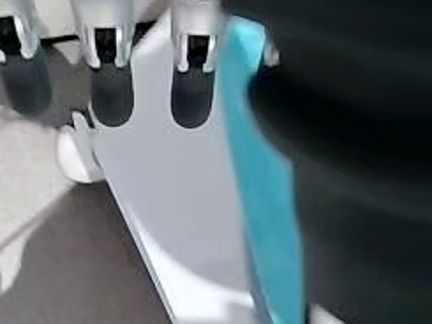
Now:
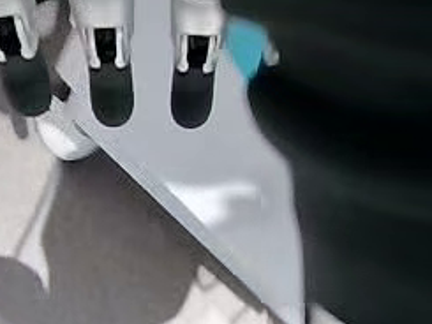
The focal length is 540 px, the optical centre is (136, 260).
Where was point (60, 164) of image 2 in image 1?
[66, 182]
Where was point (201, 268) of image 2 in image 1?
out of view
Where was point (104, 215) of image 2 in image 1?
[87, 246]
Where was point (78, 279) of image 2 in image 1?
[38, 293]
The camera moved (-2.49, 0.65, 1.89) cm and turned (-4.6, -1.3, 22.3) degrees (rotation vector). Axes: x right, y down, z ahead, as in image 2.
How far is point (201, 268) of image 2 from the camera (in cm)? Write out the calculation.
Match in image 1: out of view, so can't triangulate
Depth by eye ≈ 87.3 cm
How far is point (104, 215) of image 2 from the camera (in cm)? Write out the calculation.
Match in image 1: (87, 246)
Lens distortion: small
Without the rotation = (87, 246) rotated by (4.6, 1.3, -22.3) degrees = (89, 221)
Parallax in x = 89 − 104 = -15 px
Pixels from centre = 89 − 136 = -47 px
Depth = (focal length × move right − pixels from centre × move ahead) / parallax = (540 × (-2.49) − (-47) × 1.89) / (-15) = (-1344.6 − (-88.83)) / (-15) = -1255.77 / (-15) = 83.7 cm
